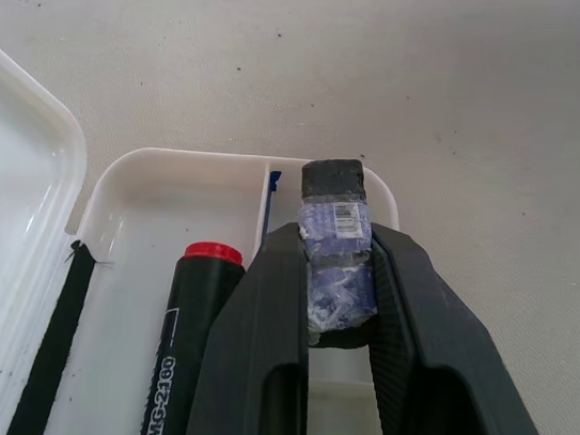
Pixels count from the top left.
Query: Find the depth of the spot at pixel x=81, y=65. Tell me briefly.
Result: Estimated at 0.184m.
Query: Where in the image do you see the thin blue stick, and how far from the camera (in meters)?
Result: x=270, y=199, 0.136m
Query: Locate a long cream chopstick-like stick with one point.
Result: I'd need a view that shows the long cream chopstick-like stick, and this one doesn't.
